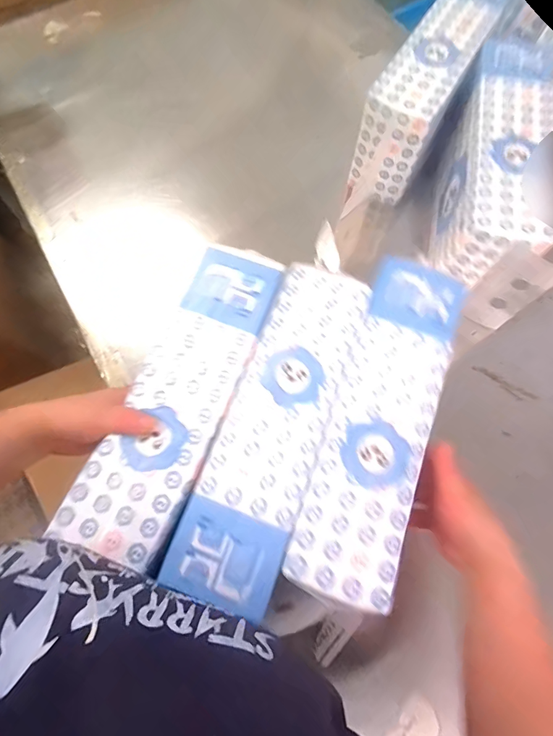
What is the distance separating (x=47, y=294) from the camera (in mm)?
861

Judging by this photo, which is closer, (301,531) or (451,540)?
(301,531)

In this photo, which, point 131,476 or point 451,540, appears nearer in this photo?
point 131,476

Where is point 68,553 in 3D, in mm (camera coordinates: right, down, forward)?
(-134, 119, 253)

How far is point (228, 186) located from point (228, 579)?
108.4cm

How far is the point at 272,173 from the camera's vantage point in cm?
112.5

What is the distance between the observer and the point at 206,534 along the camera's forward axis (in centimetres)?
32.5

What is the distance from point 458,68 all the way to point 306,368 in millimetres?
456

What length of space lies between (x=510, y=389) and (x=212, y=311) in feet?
1.320

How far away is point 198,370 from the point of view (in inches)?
14.50

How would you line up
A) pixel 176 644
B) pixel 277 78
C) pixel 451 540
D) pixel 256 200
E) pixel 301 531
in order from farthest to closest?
pixel 256 200 > pixel 277 78 > pixel 451 540 > pixel 301 531 > pixel 176 644

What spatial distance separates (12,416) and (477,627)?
1.453ft

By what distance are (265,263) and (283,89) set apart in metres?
0.850

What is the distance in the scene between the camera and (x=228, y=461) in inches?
13.43

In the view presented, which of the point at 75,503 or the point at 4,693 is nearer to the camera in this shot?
the point at 4,693

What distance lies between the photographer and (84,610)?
218 mm

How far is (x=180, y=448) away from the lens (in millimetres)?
343

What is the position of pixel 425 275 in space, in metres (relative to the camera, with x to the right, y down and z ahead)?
(0.153, -0.095, 0.403)

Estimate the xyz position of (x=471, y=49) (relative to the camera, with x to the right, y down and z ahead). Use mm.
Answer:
(259, -425, 509)

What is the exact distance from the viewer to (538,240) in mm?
417

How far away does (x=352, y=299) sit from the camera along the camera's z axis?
1.296 ft

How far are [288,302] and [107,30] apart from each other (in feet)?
3.082

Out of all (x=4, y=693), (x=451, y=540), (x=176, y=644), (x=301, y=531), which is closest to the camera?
(x=4, y=693)
